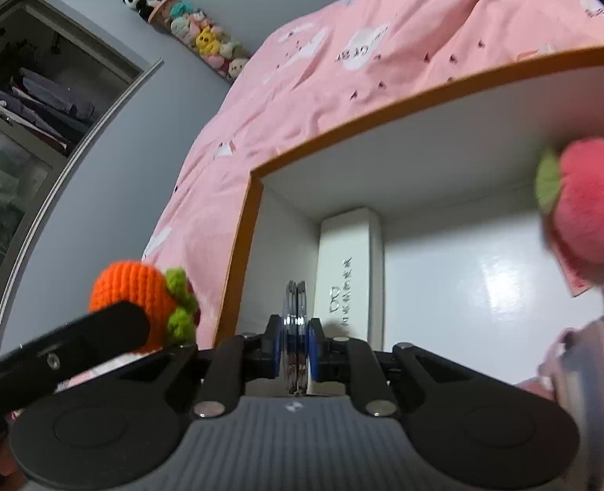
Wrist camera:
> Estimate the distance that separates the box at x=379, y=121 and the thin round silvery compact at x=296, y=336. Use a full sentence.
The distance separating the box at x=379, y=121 and the thin round silvery compact at x=296, y=336 is roughly 136 mm.
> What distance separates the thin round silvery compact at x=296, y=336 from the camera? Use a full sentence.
The thin round silvery compact at x=296, y=336 is at a depth of 127 mm.
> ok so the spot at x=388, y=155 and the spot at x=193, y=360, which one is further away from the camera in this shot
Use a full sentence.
Of the pair the spot at x=388, y=155 and the spot at x=193, y=360, the one farther out is the spot at x=388, y=155.
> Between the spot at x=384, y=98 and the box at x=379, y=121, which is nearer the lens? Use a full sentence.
Depth-wise, of the box at x=379, y=121 and the spot at x=384, y=98, the nearer is the box at x=379, y=121.
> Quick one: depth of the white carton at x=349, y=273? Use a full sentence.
As far as I can tell, the white carton at x=349, y=273 is 237 mm from the camera.
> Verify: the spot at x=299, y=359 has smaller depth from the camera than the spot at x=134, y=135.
yep
